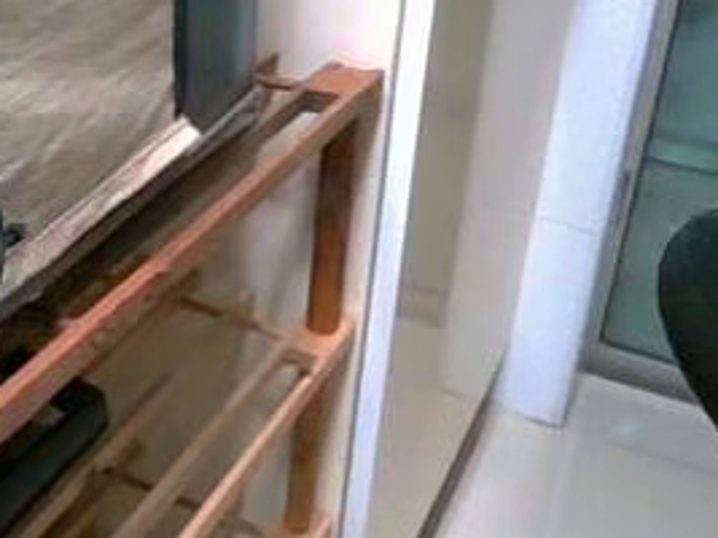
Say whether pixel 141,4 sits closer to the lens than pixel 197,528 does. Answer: Yes
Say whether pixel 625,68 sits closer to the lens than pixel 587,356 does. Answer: Yes
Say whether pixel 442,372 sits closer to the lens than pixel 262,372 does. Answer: No
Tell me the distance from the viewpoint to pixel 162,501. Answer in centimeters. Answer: Pixel 162,501 sits about 56.9 cm away.
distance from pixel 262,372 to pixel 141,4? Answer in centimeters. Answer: About 33.0 cm, straight-line.
